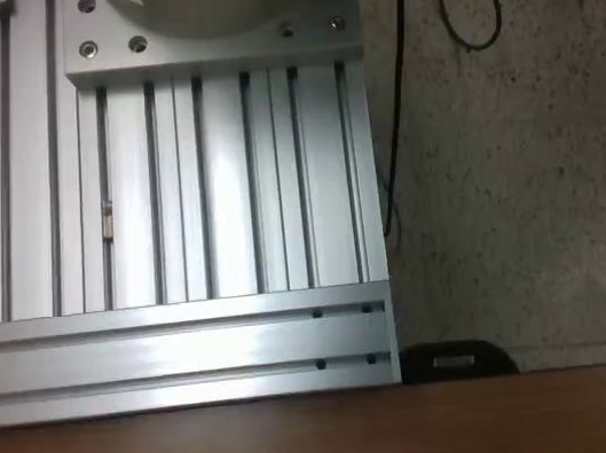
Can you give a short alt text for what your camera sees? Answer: Slotted metal platform above a speckled floor
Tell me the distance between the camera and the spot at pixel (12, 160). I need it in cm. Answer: 44.0 centimeters
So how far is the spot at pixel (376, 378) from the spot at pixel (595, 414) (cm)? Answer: 16.0 centimeters
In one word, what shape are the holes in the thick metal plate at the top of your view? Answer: Round
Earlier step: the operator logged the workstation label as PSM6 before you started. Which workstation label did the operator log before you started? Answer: The operator logged the workstation label as PSM6.
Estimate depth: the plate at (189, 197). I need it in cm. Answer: 42.5 centimeters
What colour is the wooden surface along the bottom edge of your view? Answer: The wooden surface is brown.
